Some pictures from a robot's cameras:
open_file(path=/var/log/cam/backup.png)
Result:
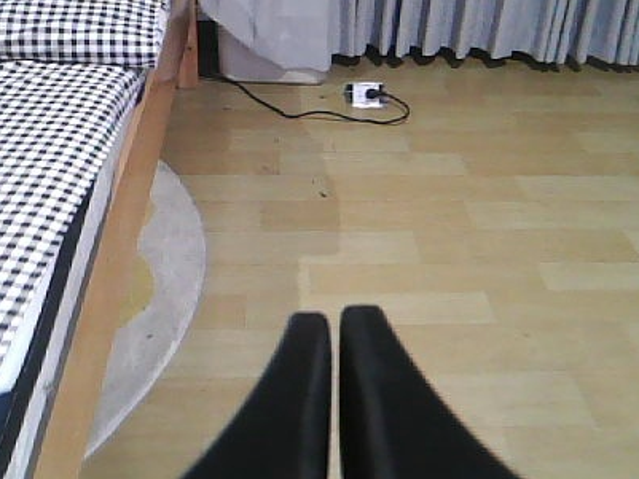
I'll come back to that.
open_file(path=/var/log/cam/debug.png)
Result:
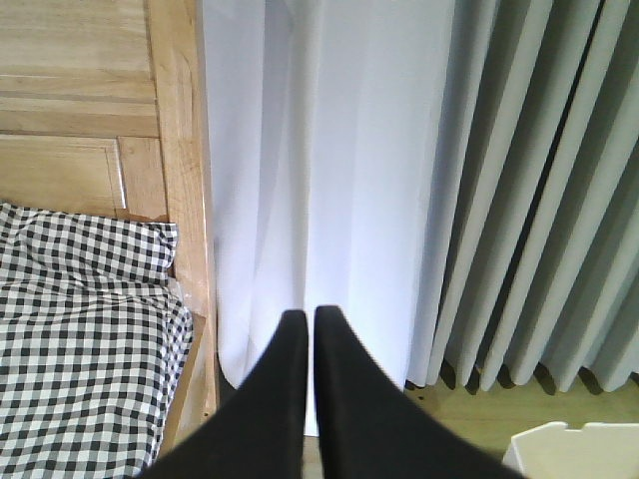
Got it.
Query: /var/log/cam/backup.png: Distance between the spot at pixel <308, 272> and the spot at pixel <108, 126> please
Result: It's about 64 cm.
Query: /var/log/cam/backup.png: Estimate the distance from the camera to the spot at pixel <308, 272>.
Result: About 168 cm from the camera.
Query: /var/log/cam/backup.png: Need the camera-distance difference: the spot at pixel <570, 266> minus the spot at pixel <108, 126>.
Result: Roughly 58 cm farther from the camera.
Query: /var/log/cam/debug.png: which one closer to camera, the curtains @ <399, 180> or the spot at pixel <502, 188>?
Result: The curtains @ <399, 180>.
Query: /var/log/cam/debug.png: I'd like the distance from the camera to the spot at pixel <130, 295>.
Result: The camera is 75 cm from the spot at pixel <130, 295>.
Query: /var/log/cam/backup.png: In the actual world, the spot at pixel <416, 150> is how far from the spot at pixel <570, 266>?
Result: My estimate is 58 cm.
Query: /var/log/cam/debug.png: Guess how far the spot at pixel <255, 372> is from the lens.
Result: Somewhere near 9 cm.
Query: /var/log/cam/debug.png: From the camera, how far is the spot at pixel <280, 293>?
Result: It's about 97 cm away.
